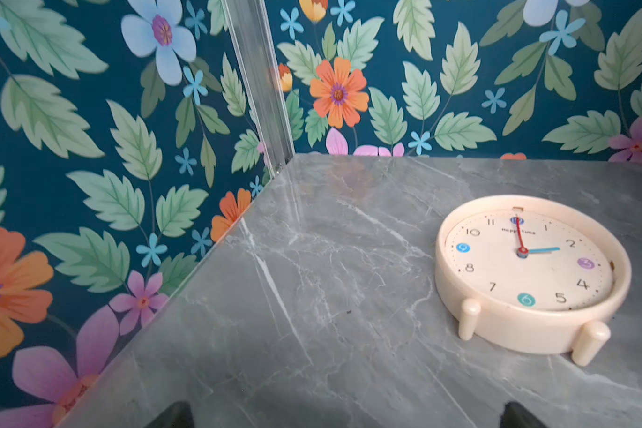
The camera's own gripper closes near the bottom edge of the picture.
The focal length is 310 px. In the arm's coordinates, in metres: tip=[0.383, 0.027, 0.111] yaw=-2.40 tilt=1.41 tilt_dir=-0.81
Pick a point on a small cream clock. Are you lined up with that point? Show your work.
Small cream clock: pixel (533, 268)
Going straight down, the gripper lands: below the picture
Gap right in the picture ≈ 0.122 m
Gap up in the picture ≈ 0.120 m
Picture right, in the arm's axes = (cos(yaw), sin(yaw)) = (cos(-2.40), sin(-2.40)) = (-0.737, -0.675)
Picture up, in the arm's axes = (-sin(yaw), cos(yaw)) = (0.675, -0.737)
Move = gap right * picture right + gap up * picture up = 0.122 * (-0.737, -0.675) + 0.120 * (0.675, -0.737) = (-0.009, -0.171) m
Goal = tip + move = (0.383, 0.027) + (-0.009, -0.171) = (0.374, -0.144) m
Length of the move = sqrt((-0.009)^2 + (-0.171)^2) = 0.171 m
Lined up (within 0.02 m)? 0.171 >= 0.02, so no
